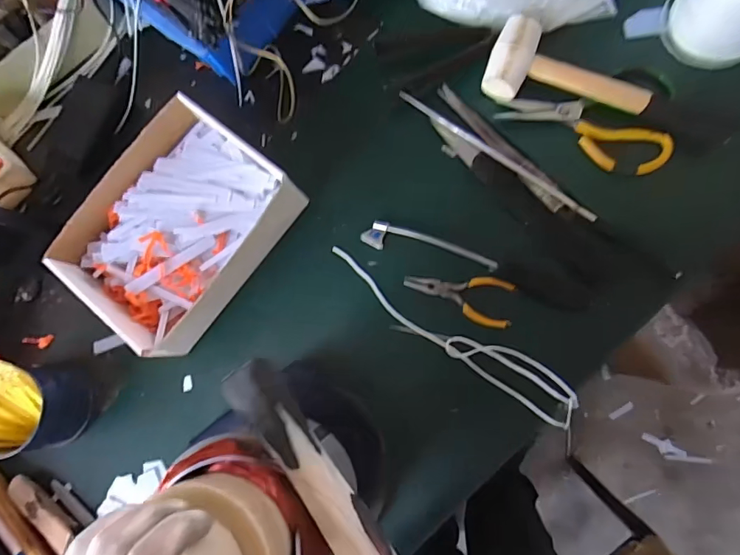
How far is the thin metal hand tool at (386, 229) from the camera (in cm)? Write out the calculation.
Edges: (360, 237), (498, 263)
Actual size across the line of sight ≈ 16.0 cm
Size in the image = sqrt((498 - 360)^2 + (263 - 237)^2) = 140 px
Focal length ≈ 460 px
Depth = focal length * actual size / size in the image = 460 * 16.0 / 140 = 52.6 cm
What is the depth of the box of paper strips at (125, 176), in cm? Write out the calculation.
Edges: (247, 141), (103, 322)
Actual size across the line of sight ≈ 26.7 cm
Size in the image = sqrt((247 - 103)^2 + (322 - 141)^2) = 231 px
Depth = focal length * actual size / size in the image = 460 * 26.7 / 231 = 53.2 cm
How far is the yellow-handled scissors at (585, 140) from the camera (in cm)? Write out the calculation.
Edges: (510, 104), (666, 163)
Actual size across the line of sight ≈ 18.6 cm
Size in the image = sqrt((666 - 510)^2 + (163 - 104)^2) = 167 px
Depth = focal length * actual size / size in the image = 460 * 18.6 / 167 = 51.2 cm
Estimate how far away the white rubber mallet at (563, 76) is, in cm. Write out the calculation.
Edges: (504, 26), (642, 112)
Actual size across the line of sight ≈ 17.9 cm
Size in the image = sqrt((642 - 504)^2 + (112 - 26)^2) = 163 px
Depth = focal length * actual size / size in the image = 460 * 17.9 / 163 = 50.5 cm
